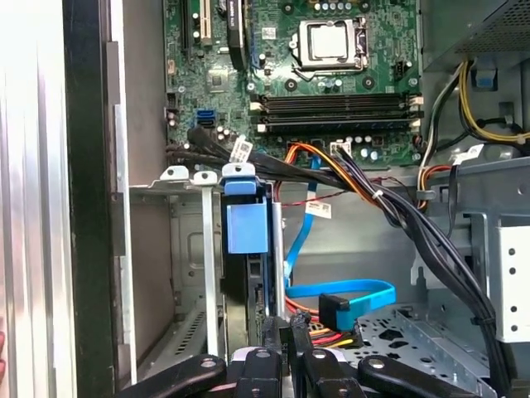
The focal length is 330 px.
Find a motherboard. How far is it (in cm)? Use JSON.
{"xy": [278, 74], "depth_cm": 31.4}
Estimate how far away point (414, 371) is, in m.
0.104
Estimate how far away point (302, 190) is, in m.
0.321
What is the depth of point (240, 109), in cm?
31.3
